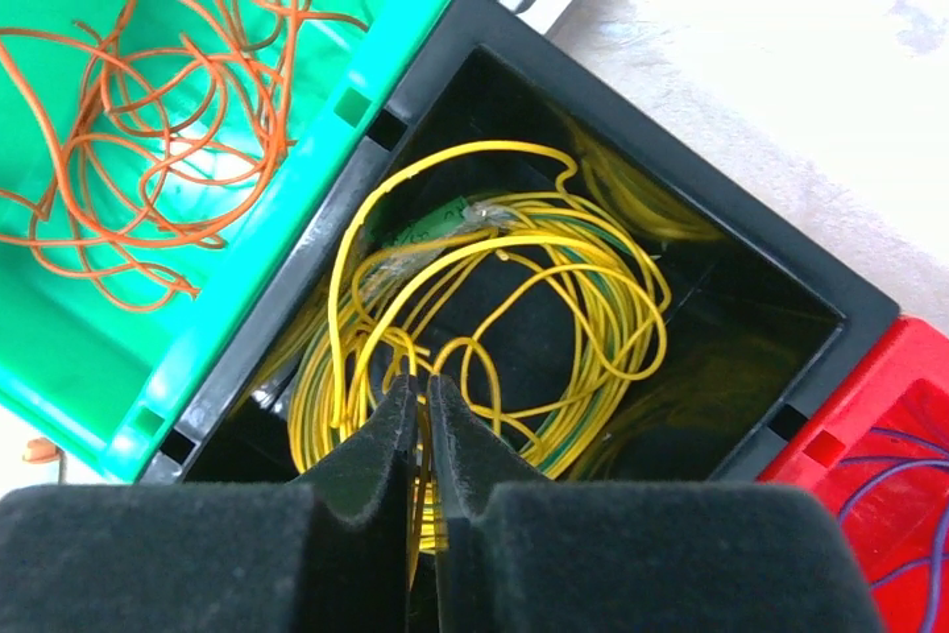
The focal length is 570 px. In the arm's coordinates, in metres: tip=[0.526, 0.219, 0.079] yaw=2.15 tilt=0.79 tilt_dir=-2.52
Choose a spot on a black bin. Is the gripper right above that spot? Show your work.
Black bin: at (776, 315)
Spot straight below the gripper: (430, 351)
Offset right in the image ≈ 0.092 m
Offset up in the image ≈ 0.018 m
Image right, in the arm's axes = (cos(yaw), sin(yaw)) = (cos(2.15), sin(2.15)) = (-0.547, 0.837)
Image up, in the arm's axes = (-sin(yaw), cos(yaw)) = (-0.837, -0.547)
Move = offset right × image right + offset up × image up = 0.092 × (-0.547, 0.837) + 0.018 × (-0.837, -0.547) = (-0.065, 0.067) m
Target = tip + move = (0.526, 0.219) + (-0.065, 0.067) = (0.461, 0.286) m
Distance to move = √((-0.065)² + 0.067²) = 0.093 m
Lined up (within 0.02 m)? 0.093 ≥ 0.02, so no
